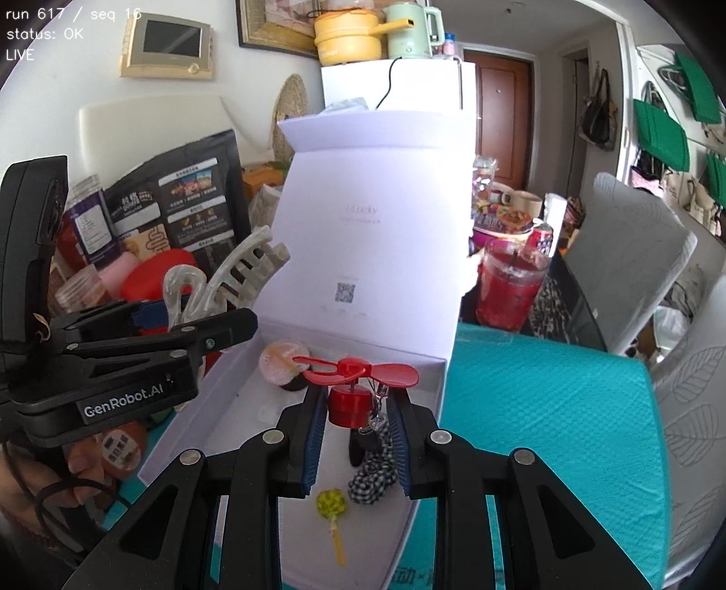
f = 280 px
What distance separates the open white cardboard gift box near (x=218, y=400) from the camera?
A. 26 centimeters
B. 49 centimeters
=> A. 26 centimeters
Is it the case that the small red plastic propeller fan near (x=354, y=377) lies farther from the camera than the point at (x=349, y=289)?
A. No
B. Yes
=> A. No
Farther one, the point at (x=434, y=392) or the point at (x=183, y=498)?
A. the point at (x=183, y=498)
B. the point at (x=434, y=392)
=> B. the point at (x=434, y=392)
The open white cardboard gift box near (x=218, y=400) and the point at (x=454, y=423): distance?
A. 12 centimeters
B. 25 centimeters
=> B. 25 centimeters
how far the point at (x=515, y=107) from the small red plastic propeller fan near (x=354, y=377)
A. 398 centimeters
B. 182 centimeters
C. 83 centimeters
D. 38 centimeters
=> A. 398 centimeters
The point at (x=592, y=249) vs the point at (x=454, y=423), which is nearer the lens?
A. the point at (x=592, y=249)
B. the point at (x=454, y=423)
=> B. the point at (x=454, y=423)
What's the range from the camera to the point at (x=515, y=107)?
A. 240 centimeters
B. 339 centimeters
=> A. 240 centimeters
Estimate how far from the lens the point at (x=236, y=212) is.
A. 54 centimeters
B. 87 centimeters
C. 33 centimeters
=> C. 33 centimeters
